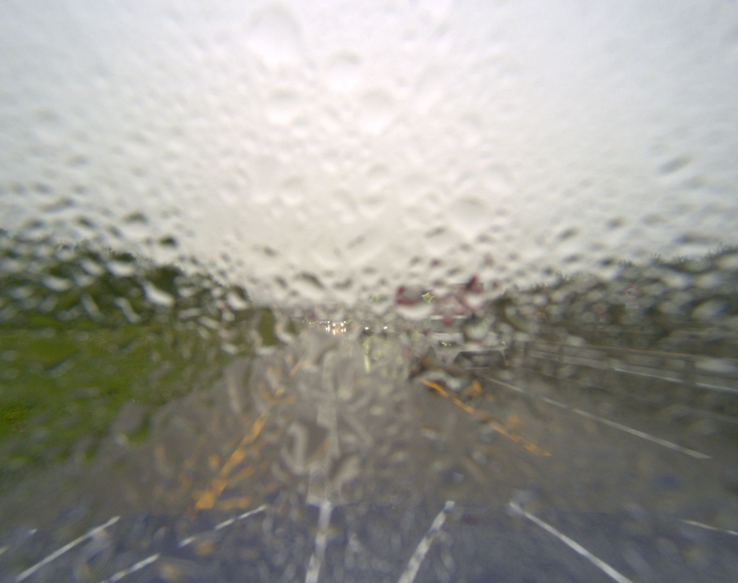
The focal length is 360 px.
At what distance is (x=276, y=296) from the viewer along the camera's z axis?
16.4m

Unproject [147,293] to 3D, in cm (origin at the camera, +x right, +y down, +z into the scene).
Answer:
(-3476, 34, 5213)

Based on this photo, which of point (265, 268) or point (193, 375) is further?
point (265, 268)

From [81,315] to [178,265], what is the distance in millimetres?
30153

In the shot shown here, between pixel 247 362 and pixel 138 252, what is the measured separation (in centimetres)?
6298

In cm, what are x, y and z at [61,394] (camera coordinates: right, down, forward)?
(-757, 251, 775)

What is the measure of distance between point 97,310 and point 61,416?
156ft

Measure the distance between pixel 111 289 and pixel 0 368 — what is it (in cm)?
4693

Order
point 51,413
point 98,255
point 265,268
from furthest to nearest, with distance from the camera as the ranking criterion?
point 98,255 > point 265,268 > point 51,413

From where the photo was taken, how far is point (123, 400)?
6.74 meters

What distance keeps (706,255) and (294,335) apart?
41432 mm

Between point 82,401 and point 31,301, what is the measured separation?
4241cm

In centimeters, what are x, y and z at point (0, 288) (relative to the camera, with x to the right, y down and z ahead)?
(-4173, -48, 3592)

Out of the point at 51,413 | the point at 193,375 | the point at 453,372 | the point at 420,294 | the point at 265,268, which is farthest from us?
the point at 420,294

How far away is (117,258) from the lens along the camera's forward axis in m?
49.6

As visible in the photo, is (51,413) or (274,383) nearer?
(51,413)

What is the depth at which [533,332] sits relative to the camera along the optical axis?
23615 millimetres

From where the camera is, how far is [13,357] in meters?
11.9

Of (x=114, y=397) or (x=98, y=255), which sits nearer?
(x=114, y=397)

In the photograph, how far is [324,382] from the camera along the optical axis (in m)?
9.23

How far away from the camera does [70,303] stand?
41.7 m

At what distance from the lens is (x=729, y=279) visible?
37043mm

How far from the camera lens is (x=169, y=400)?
22.4ft
